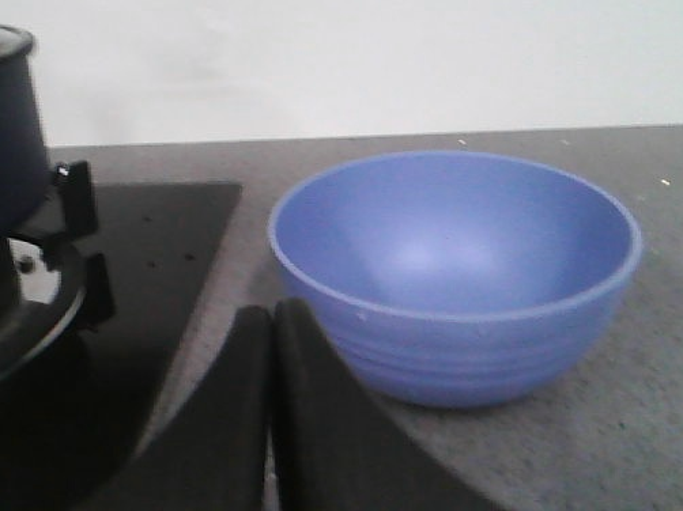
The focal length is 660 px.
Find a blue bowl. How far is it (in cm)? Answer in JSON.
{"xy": [460, 273], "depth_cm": 34.6}
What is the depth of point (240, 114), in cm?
59.6
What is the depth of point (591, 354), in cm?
30.4
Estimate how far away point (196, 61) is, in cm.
58.0
